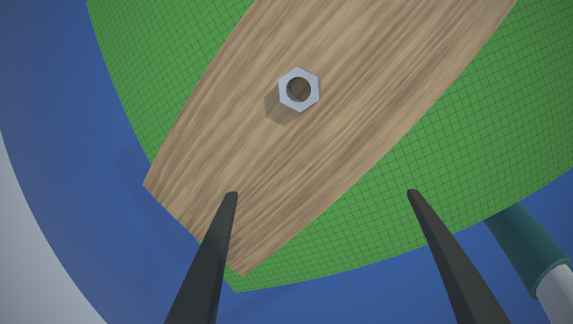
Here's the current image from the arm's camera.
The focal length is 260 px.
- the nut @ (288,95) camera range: 25 cm
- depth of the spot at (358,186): 28 cm
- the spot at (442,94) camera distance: 23 cm
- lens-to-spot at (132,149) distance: 149 cm
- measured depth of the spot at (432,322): 138 cm
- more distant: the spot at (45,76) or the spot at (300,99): the spot at (45,76)
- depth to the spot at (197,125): 31 cm
